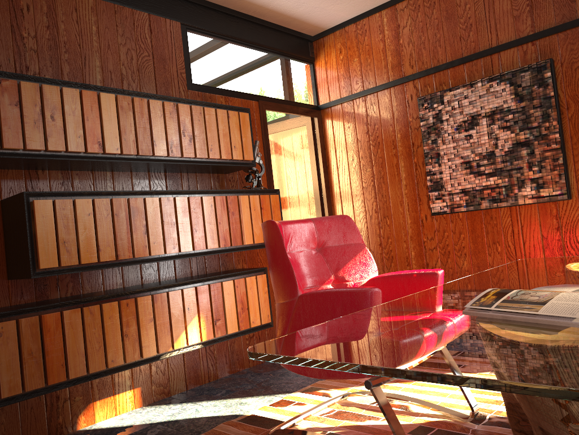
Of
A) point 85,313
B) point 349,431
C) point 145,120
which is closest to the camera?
point 349,431

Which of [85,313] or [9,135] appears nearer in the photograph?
[9,135]

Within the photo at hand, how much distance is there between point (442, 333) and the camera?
107cm

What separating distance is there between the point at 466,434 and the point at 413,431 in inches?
8.3

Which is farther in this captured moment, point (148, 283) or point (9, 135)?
point (148, 283)

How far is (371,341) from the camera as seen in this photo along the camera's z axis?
106 cm

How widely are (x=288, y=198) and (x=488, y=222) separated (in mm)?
1764

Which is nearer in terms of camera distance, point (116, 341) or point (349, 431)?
point (349, 431)

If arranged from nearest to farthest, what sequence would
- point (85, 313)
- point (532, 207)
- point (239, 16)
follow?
point (85, 313)
point (532, 207)
point (239, 16)

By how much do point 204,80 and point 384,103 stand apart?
4.61ft

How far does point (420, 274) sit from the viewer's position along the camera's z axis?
2.22m

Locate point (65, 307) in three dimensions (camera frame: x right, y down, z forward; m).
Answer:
(-1.04, 0.42, 2.33)

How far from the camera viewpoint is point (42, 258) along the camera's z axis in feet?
7.39

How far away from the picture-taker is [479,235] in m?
3.47

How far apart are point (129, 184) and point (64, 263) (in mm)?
761

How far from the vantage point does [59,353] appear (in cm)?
226

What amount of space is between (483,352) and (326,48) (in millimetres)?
3795

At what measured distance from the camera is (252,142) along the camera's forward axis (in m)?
3.31

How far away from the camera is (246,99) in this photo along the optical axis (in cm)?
373

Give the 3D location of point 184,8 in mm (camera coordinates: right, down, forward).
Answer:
(-712, -1407, 3387)

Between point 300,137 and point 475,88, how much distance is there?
1.57 meters

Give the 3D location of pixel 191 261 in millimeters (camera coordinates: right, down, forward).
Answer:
(-630, 285, 3220)

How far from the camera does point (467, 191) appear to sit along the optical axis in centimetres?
344
